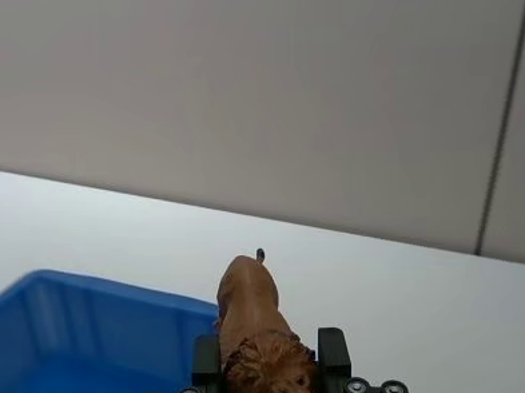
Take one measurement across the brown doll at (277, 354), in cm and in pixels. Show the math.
Actual span ≈ 2.6 cm
Edge pixels: (221, 362), (310, 351)
Apparent span = √((310 - 221)² + (362 - 351)²) = 90 px
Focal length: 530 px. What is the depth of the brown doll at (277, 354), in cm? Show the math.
Distance = focal length · actual span / apparent span = 530 · 2.6 / 90 = 15.3 cm
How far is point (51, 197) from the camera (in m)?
0.652
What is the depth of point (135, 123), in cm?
61.9
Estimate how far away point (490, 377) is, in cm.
38.5
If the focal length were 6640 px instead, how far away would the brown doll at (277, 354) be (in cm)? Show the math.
Distance = focal length · actual span / apparent span = 6640 · 2.6 / 90 = 191.8 cm
